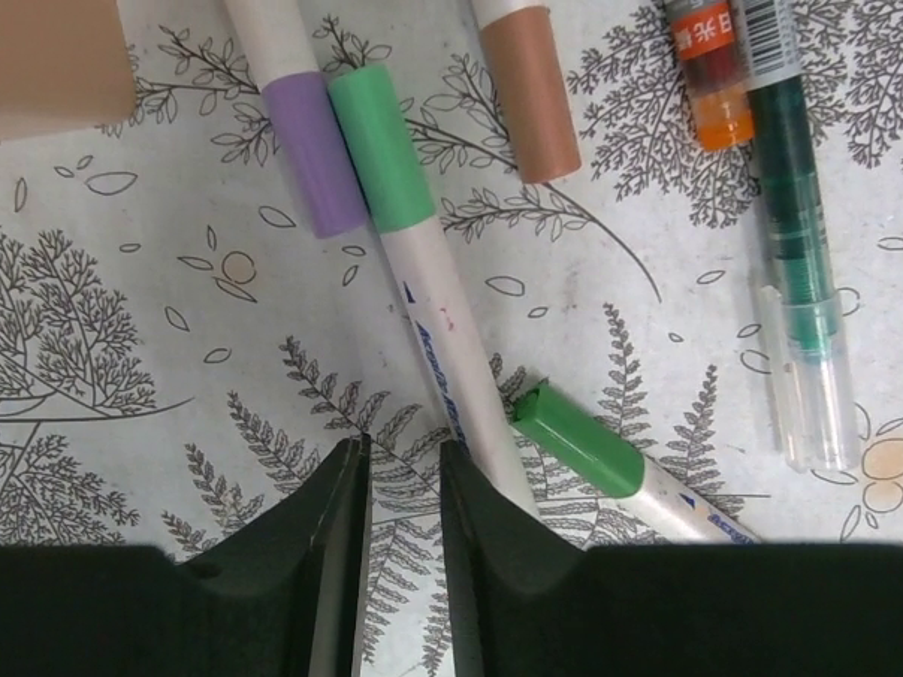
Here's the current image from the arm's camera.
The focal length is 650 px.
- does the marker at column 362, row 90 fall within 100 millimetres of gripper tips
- yes
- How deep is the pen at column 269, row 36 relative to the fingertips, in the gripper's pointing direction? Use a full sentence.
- The gripper's remaining advance to be level with the pen at column 269, row 36 is 0.040 metres.
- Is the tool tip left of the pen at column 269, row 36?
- no
